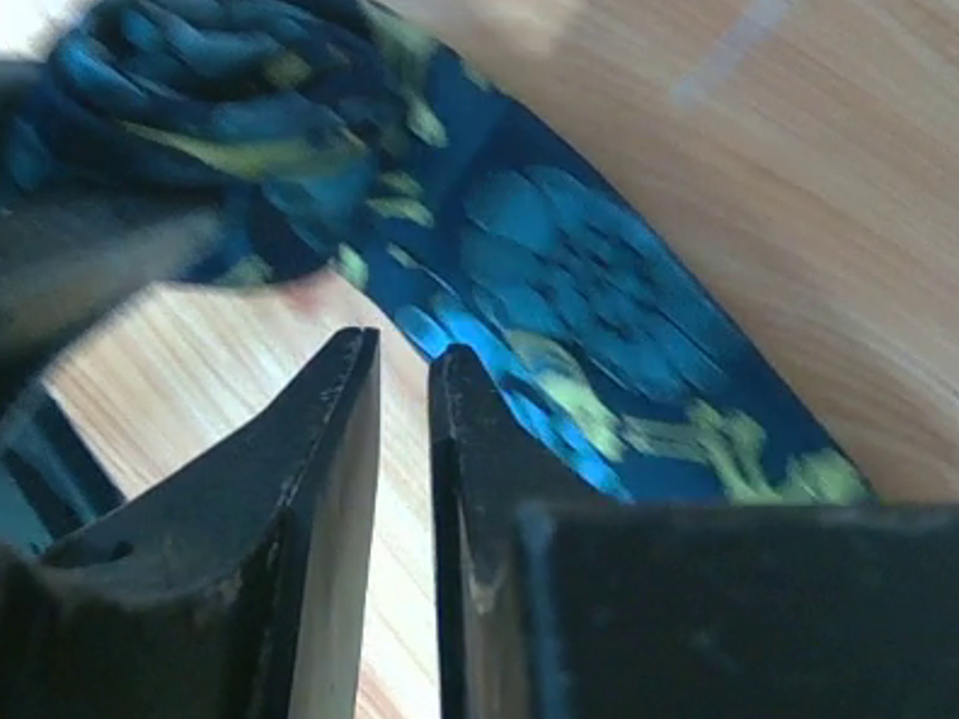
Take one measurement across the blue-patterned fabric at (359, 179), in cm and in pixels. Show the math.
Physical size ≈ 10.8 cm
Edge pixels: (71, 31), (808, 409)
Apparent size = √((808 - 71)² + (409 - 31)²) = 828 px
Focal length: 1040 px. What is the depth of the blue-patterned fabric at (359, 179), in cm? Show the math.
Distance = focal length · physical size / apparent size = 1040 · 10.8 / 828 = 13.6 cm
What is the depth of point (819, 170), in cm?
13.2
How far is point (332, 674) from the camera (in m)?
0.103
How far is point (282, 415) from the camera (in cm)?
10.9
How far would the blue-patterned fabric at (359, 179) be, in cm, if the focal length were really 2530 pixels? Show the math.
Distance = focal length · physical size / apparent size = 2530 · 10.8 / 828 = 33.0 cm
